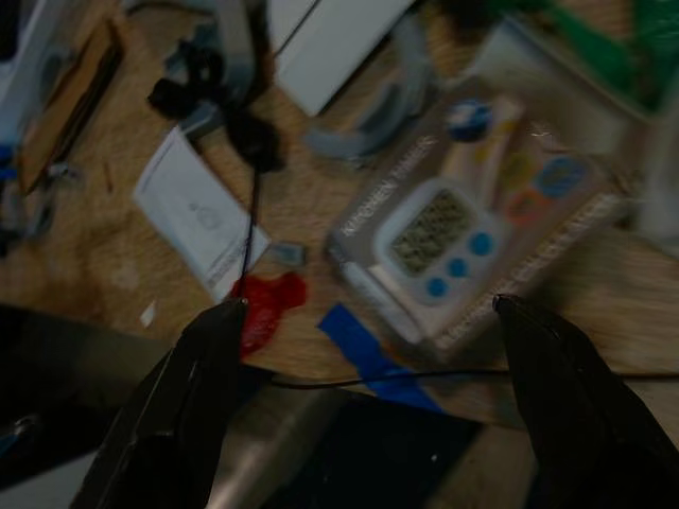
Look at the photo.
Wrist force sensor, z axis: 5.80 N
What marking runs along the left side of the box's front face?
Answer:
It has the words "KITCHEN TIMER" printed in pale capital letters.
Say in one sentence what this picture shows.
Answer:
A dim view past two dark gripper fingers shows a boxed item and assorted odds and ends on a worn wooden surface.
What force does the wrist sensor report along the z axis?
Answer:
5.80 N
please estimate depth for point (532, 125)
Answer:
0.122 m
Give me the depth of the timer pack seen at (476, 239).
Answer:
0.129 m
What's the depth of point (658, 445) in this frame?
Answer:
0.064 m
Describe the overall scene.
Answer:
A cluttered wooden work surface is seen from above in low light, with dark gripper fingers reaching in from the bottom. A box, a white paper label, grey curved pieces, and bits of red and blue material are scattered around. A thin black cable crosses the lower part of the view.
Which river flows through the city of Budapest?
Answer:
The Danube
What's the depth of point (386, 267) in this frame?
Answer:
0.148 m
